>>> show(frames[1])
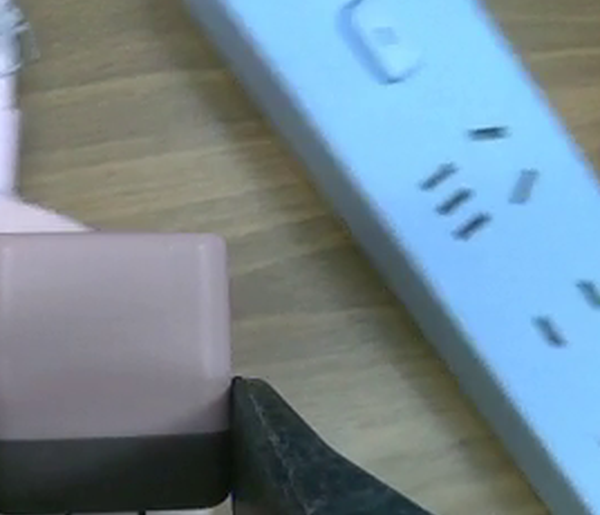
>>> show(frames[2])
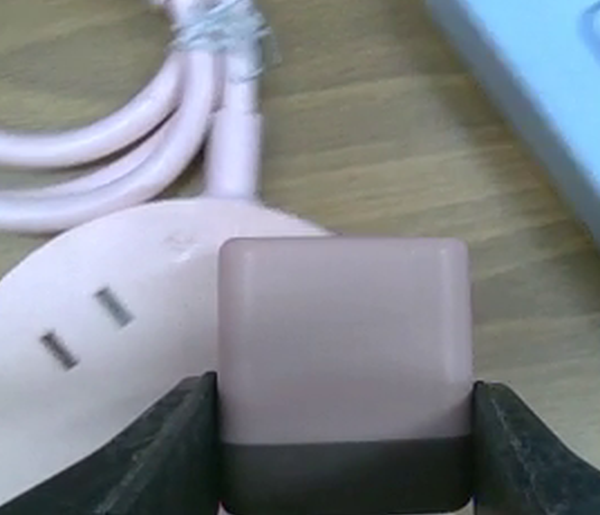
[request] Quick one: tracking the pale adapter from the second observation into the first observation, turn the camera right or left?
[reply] Left.
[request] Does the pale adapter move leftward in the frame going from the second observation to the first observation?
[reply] Yes.
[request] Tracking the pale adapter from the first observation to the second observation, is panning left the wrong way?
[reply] Yes.
